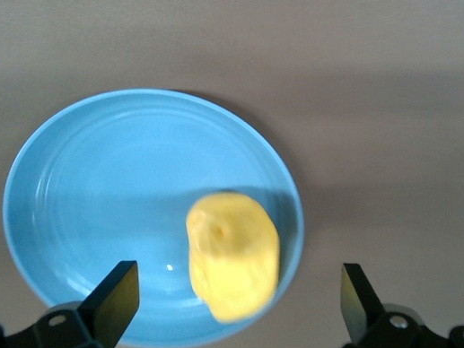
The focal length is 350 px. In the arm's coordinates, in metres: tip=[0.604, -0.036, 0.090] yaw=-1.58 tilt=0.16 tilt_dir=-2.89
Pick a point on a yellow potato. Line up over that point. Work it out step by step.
Yellow potato: pixel (234, 256)
Spot straight below the gripper: (244, 212)
Offset right in the image: about -0.006 m
Offset up in the image: about -0.022 m
Image right, in the arm's axes = (cos(yaw), sin(yaw)) = (cos(-1.58), sin(-1.58)) = (-0.009, -1.000)
Image up, in the arm's axes = (-sin(yaw), cos(yaw)) = (1.000, -0.009)
Move = offset right * image right + offset up * image up = -0.006 * (-0.009, -1.000) + (-0.022) * (1.000, -0.009) = (-0.022, 0.006) m
Goal = tip + move = (0.604, -0.036) + (-0.022, 0.006) = (0.582, -0.030) m
Distance to move = sqrt((-0.022)^2 + 0.006^2) = 0.023 m
Lined up to begin with (within 0.02 m)? 0.023 >= 0.02, so no
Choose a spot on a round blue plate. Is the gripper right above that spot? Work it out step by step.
Round blue plate: pixel (94, 188)
Spot straight below the gripper: (244, 212)
Offset right in the image: about -0.107 m
Offset up in the image: about 0.005 m
Image right, in the arm's axes = (cos(yaw), sin(yaw)) = (cos(-1.58), sin(-1.58)) = (-0.009, -1.000)
Image up, in the arm's axes = (-sin(yaw), cos(yaw)) = (1.000, -0.009)
Move = offset right * image right + offset up * image up = -0.107 * (-0.009, -1.000) + 0.005 * (1.000, -0.009) = (0.006, 0.107) m
Goal = tip + move = (0.604, -0.036) + (0.006, 0.107) = (0.610, 0.071) m
Distance to move = sqrt(0.006^2 + 0.107^2) = 0.107 m
Lined up (within 0.02 m)? 0.107 >= 0.02, so no
